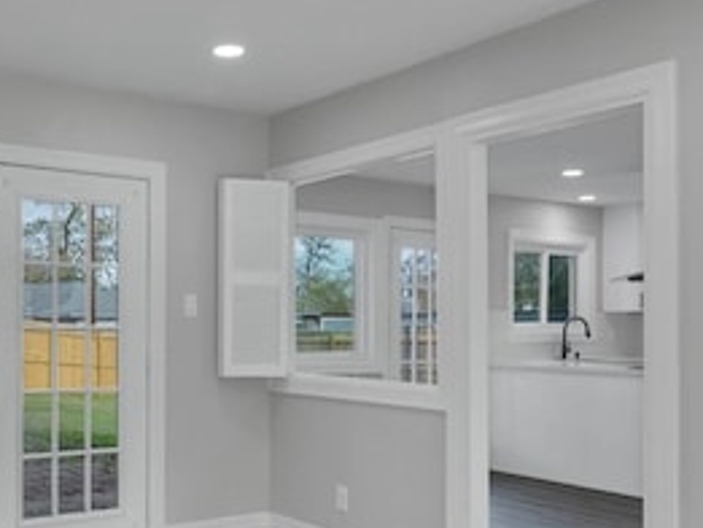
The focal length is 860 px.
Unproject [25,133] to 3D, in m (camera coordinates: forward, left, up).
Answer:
(4.27, 1.68, 0.68)

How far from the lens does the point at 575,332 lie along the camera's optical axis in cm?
902

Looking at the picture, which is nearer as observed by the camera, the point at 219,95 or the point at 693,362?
the point at 693,362

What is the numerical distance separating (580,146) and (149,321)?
326cm

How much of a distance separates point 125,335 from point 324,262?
267cm

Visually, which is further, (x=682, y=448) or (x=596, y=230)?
(x=596, y=230)

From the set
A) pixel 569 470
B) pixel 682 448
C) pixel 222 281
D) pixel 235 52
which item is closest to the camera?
pixel 682 448

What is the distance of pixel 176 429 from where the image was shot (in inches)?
187

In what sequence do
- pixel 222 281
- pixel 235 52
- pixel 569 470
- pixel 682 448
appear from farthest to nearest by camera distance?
pixel 569 470, pixel 222 281, pixel 235 52, pixel 682 448

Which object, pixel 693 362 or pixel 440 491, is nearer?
pixel 693 362

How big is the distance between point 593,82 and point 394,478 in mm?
2061

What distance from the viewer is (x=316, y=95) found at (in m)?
4.93

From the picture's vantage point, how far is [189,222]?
490 cm

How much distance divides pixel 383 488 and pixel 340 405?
0.54m

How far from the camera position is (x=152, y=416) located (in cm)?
465

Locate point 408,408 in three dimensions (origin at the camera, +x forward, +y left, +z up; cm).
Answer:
(437, -27, -73)

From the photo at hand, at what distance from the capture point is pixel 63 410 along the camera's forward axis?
432 centimetres

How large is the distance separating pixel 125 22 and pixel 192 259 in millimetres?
1601

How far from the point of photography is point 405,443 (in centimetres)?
437

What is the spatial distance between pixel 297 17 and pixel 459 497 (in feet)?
7.41

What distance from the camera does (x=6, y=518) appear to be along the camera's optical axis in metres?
4.06

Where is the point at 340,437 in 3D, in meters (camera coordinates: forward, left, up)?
(4.73, 0.07, -0.96)

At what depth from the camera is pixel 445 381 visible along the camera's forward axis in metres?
4.14
